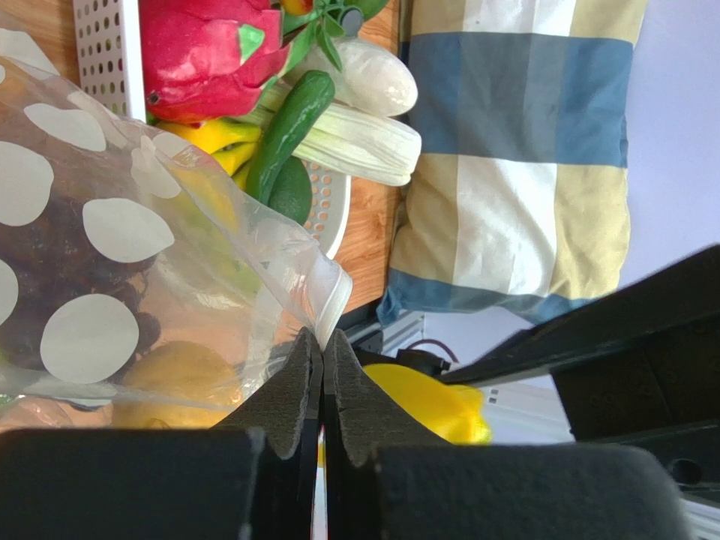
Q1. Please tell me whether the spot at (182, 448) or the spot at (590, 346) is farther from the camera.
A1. spot at (590, 346)

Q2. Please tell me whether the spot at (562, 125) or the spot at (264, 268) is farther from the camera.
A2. spot at (562, 125)

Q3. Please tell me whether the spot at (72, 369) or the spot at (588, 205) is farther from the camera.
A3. spot at (588, 205)

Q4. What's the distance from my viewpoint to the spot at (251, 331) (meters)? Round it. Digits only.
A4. 0.14

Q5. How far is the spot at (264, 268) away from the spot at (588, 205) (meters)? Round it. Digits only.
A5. 0.65

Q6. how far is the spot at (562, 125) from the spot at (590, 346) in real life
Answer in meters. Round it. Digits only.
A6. 0.55

